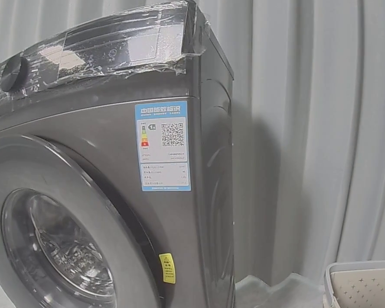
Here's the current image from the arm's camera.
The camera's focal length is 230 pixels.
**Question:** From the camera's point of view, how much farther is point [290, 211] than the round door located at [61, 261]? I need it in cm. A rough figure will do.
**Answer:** 28 cm

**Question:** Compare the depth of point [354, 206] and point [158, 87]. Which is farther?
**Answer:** point [354, 206]

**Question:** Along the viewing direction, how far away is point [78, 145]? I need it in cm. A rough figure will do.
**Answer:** 33 cm

